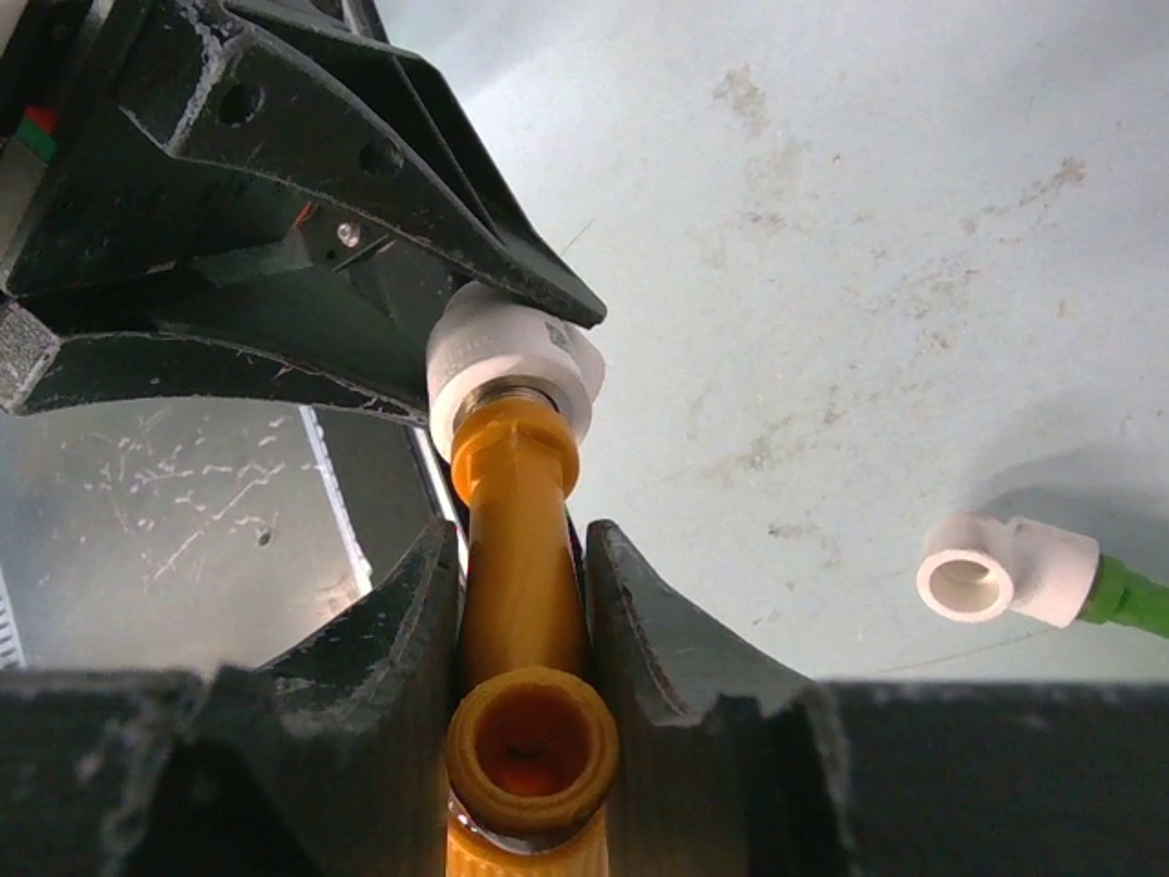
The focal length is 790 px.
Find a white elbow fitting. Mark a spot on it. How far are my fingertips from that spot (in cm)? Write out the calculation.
Where the fingertips would meet: at (524, 534), depth ≈ 14.9 cm
White elbow fitting: at (1020, 565), depth ≈ 29.7 cm
Ahead = object depth - fingertip depth = 29.7 - 14.9 = 14.8 cm
Right of the fingertips ≈ 18.8 cm
Down from the fingertips ≈ 3.0 cm
Straight-line distance = sqrt(ahead^2 + right^2 + down^2) = sqrt(14.8^2 + 18.8^2 + 3.0^2) = 24.1 cm
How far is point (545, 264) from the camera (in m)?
0.190
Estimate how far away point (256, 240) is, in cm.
19.3
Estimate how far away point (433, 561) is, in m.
0.118
